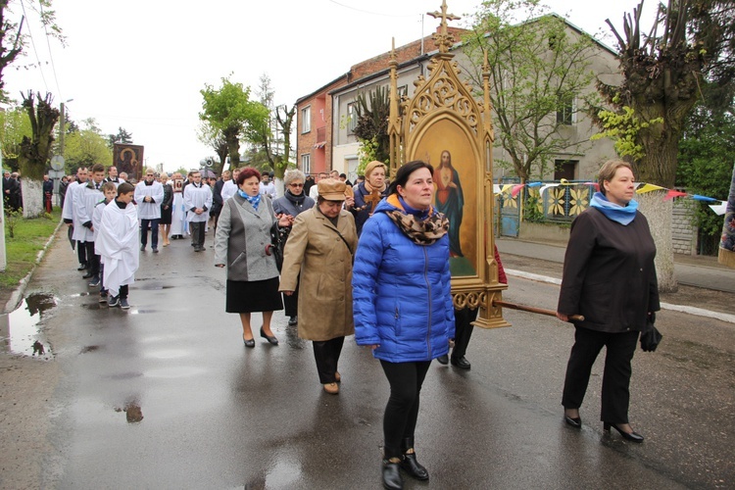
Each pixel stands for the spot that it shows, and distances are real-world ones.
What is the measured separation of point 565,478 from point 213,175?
23951 millimetres

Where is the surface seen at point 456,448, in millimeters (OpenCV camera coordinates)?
(597, 1369, 3932)

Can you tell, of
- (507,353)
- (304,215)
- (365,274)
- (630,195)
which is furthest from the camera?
(507,353)

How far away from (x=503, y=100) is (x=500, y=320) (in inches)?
609

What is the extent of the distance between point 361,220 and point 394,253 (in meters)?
3.30

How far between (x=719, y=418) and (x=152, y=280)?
29.6ft

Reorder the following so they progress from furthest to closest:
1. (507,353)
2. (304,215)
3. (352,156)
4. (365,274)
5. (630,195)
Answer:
(352,156) > (507,353) > (304,215) > (630,195) > (365,274)

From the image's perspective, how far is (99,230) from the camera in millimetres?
8211

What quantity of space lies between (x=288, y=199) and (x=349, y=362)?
1.97 m

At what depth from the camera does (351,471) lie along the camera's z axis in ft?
11.8

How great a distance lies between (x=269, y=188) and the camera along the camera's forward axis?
44.3ft

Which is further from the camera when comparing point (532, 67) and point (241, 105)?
point (241, 105)

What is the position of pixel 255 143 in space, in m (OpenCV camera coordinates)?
(-9.21, -8.32, 47.94)

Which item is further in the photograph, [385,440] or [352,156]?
[352,156]

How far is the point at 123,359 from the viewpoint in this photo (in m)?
5.92

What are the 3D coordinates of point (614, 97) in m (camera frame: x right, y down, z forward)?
(4.45, -2.65, 10.51)

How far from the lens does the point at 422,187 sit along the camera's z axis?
3426 millimetres

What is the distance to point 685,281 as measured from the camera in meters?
11.6

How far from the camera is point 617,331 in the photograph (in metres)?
3.99

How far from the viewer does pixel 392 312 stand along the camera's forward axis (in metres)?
3.36

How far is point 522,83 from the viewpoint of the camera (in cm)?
2034

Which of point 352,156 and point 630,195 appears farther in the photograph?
point 352,156

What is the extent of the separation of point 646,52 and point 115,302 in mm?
9488
